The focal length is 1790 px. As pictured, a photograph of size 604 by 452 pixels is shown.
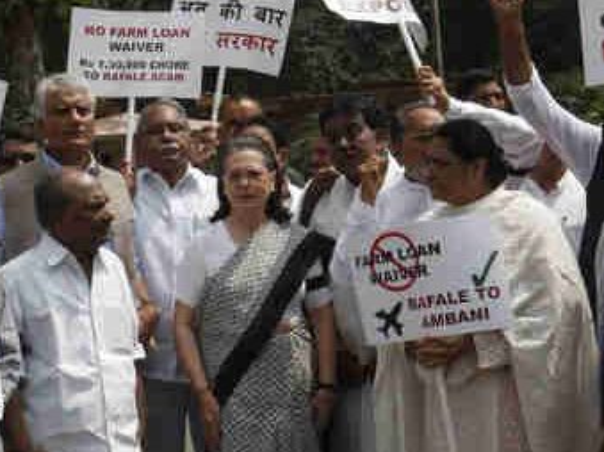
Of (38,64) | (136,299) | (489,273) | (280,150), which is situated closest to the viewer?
(489,273)

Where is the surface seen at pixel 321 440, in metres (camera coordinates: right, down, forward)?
(0.08, 0.88, 7.38)

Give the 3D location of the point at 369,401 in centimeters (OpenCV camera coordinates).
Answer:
(28, 73, 749)

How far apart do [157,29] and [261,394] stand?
246 centimetres

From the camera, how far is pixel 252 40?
9504 millimetres

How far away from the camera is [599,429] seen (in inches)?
251

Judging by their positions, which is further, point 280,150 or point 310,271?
point 280,150

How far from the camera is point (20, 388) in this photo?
20.4ft

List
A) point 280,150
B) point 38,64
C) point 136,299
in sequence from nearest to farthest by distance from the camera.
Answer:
point 136,299 → point 280,150 → point 38,64

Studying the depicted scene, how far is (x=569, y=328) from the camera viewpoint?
6.30 meters

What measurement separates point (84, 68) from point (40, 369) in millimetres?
2881

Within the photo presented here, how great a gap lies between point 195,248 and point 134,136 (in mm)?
1883

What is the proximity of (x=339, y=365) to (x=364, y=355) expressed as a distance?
143mm

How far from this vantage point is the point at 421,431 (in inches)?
258

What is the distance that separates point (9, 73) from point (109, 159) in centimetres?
319

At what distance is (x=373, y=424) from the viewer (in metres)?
7.45

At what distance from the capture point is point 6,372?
595 centimetres

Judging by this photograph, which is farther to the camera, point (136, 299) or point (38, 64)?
point (38, 64)

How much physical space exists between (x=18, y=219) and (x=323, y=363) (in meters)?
1.44

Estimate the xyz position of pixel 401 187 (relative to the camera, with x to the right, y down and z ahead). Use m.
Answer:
(0.42, -0.16, 7.64)

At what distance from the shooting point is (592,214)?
21.6 ft

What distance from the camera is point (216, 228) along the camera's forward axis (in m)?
7.29
